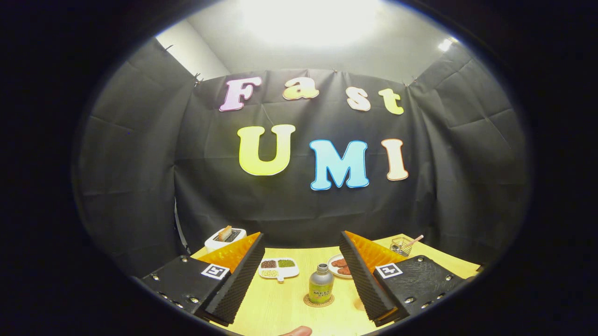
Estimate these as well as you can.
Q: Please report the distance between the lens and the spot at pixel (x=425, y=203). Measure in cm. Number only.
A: 78.5
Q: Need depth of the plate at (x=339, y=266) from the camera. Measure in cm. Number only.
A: 41.9
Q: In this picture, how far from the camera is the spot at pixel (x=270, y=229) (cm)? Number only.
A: 71.7
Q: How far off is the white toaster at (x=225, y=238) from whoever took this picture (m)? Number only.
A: 0.467
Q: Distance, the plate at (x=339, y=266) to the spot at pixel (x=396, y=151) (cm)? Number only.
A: 80.4
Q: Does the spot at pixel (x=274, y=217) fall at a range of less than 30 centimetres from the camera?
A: No.
